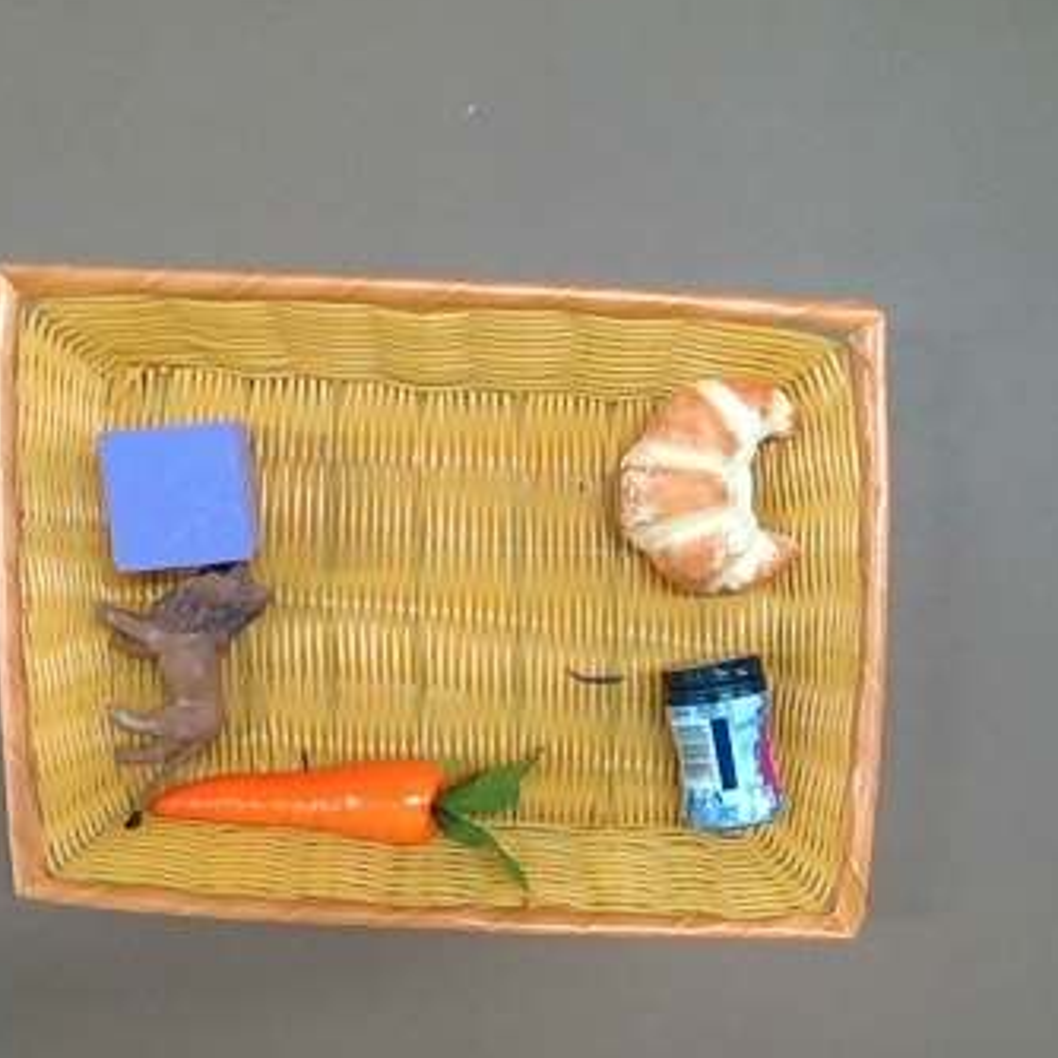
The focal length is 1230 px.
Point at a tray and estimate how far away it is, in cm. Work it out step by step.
Pixel: (853, 584)
Endpoints: (420, 924), (444, 282)
Apparent size = √((444 - 420)² + (924 - 282)²) = 642 px
Actual size ≈ 28.5 cm
Distance from the camera = focal length · actual size / apparent size = 1230 · 28.5 / 642 = 54.6 cm
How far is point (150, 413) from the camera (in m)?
0.589
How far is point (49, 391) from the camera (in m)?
0.549
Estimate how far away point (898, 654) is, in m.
0.611
